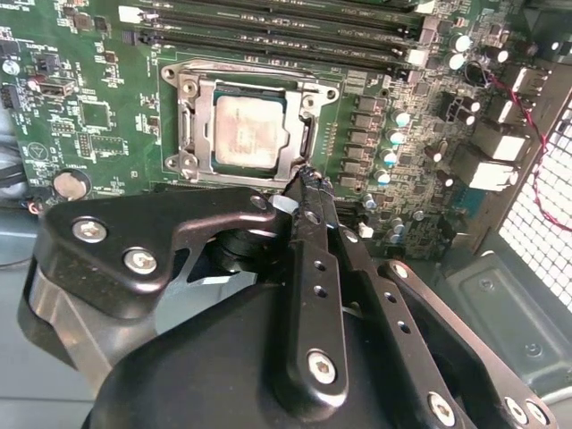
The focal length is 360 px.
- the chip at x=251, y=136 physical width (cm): 4.3
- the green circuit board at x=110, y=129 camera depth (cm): 21.7
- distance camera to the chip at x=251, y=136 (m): 0.214
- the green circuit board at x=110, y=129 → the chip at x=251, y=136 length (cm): 8.8
